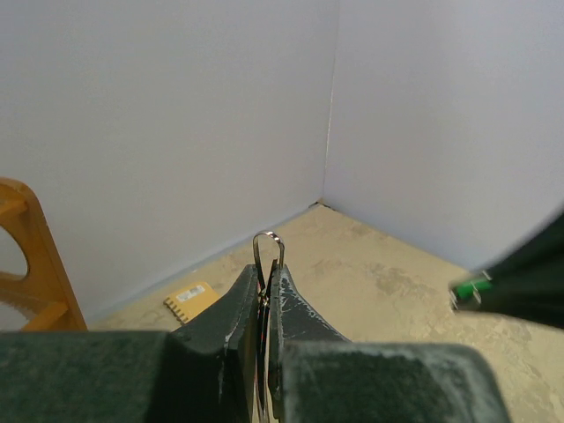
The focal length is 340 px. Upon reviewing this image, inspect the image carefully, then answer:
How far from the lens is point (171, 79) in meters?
0.563

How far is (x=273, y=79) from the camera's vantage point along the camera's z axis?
71.5 centimetres

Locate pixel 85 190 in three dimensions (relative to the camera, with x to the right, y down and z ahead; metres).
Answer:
(-0.312, -0.037, 0.529)

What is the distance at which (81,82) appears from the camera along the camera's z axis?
0.474 metres

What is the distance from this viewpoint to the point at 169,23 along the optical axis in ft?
1.733

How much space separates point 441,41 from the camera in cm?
64.8

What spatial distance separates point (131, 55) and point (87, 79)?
0.074m

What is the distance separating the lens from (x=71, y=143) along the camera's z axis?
1.615 ft

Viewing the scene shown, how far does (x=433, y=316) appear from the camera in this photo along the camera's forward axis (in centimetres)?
60.3

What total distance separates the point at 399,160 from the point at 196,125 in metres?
0.462

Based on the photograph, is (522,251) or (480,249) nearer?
(522,251)

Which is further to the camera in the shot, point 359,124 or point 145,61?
point 359,124

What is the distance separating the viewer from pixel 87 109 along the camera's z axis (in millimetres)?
491

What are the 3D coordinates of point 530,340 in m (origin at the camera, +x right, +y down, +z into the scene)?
(0.406, 0.209, 0.563)

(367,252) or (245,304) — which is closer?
(245,304)

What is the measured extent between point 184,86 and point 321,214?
1.540 feet

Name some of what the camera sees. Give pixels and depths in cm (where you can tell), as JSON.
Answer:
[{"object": "small tan spiral notebook", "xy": [192, 300], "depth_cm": 60.8}, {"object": "thin silver wire keyring", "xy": [268, 241]}]

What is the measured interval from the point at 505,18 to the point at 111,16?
0.620 m
